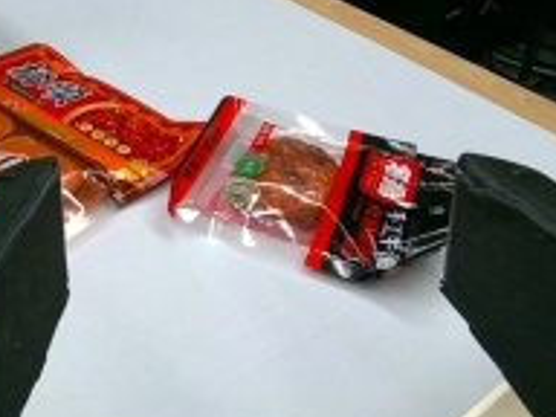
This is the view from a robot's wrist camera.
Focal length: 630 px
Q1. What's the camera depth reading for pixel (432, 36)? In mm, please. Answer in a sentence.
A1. The range from the camera to pixel (432, 36) is 1712 millimetres.

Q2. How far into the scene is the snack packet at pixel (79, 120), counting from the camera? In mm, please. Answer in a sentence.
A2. The snack packet at pixel (79, 120) has a depth from the camera of 395 millimetres.

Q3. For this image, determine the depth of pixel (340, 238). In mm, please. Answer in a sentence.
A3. Pixel (340, 238) appears at a camera distance of 339 millimetres.

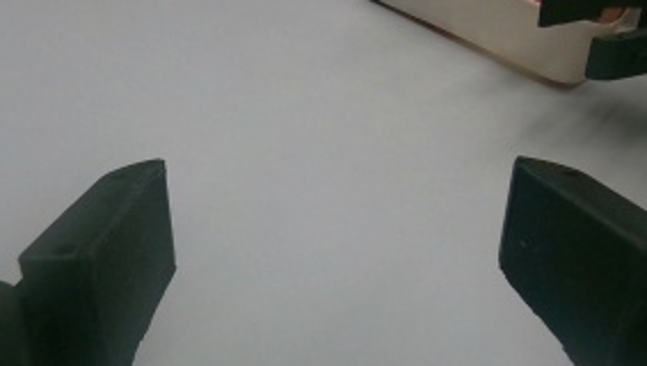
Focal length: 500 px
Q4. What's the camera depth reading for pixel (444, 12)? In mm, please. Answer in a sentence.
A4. The range from the camera to pixel (444, 12) is 421 millimetres.

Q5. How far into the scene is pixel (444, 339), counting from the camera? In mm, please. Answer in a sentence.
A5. Pixel (444, 339) has a depth from the camera of 188 millimetres.

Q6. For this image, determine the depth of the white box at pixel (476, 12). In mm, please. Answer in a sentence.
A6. The white box at pixel (476, 12) appears at a camera distance of 402 millimetres.

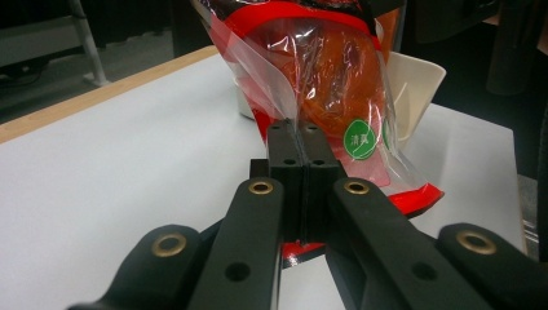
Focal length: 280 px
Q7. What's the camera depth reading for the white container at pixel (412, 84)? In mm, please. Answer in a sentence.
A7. The range from the camera to the white container at pixel (412, 84) is 364 millimetres.

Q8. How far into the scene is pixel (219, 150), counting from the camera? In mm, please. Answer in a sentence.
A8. Pixel (219, 150) has a depth from the camera of 331 millimetres.

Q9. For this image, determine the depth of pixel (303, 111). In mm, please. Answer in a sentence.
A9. Pixel (303, 111) appears at a camera distance of 121 millimetres.

